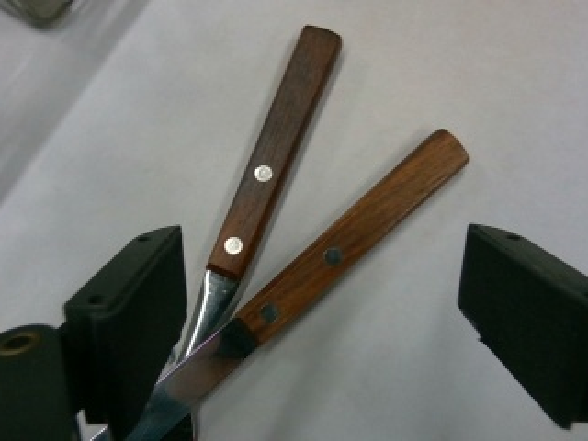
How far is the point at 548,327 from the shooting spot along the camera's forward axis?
0.231ft

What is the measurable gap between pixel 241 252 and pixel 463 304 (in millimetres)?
70

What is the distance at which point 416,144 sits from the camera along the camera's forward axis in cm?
15.0

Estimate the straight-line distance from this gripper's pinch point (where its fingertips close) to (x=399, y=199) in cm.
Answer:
3.8

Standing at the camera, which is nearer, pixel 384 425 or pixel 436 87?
pixel 384 425

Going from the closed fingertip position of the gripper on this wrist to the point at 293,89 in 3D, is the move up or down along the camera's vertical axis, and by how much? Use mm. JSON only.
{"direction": "up", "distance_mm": 55}

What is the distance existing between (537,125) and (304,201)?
3.69 inches

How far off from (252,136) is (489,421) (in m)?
0.128

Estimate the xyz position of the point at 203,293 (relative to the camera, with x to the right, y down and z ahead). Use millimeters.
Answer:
(-31, 25, 136)

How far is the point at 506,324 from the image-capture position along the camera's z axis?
0.082 m

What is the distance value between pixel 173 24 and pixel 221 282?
0.344ft

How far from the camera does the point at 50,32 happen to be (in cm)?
15.8

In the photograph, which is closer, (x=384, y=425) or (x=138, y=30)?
(x=384, y=425)

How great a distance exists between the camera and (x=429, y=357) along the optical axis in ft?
0.444

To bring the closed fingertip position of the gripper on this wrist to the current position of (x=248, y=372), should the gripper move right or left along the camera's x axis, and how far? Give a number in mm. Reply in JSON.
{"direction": "left", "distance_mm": 24}

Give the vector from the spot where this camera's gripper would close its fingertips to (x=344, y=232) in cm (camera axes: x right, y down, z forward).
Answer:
(0.8, -0.4, 2.0)

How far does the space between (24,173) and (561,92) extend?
206 mm

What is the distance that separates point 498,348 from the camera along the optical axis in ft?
0.280

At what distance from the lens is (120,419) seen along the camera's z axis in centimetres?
6.7

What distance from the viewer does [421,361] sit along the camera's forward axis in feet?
0.443

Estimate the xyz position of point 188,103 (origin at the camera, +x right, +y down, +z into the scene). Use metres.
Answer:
(-0.040, -0.045, 0.152)

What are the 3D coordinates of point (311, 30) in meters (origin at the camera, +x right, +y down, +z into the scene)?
(0.006, -0.070, 0.147)

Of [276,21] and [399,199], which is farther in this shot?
[276,21]

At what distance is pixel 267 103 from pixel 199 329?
86 millimetres

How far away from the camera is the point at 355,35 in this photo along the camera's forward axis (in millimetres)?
158
